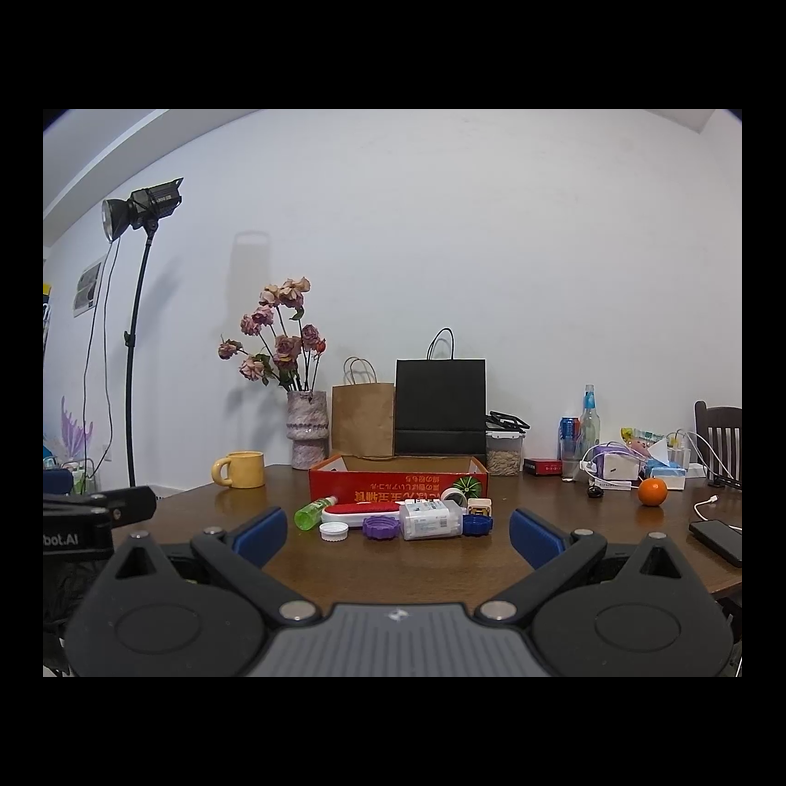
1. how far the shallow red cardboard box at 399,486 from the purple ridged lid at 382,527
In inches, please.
roughly 5.5 inches
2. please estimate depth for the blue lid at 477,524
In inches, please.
roughly 17.8 inches
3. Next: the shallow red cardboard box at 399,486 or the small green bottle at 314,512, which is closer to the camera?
the small green bottle
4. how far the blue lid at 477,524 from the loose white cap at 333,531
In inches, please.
roughly 8.1 inches
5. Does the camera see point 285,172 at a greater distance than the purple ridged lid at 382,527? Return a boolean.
true
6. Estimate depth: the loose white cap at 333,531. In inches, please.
roughly 17.5 inches
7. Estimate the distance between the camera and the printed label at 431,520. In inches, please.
roughly 17.5 inches
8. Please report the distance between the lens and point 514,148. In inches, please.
roughly 41.4 inches
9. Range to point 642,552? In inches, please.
roughly 2.5 inches
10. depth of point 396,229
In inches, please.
roughly 43.8 inches
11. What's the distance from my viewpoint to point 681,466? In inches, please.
roughly 24.4 inches
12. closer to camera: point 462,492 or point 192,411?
point 462,492
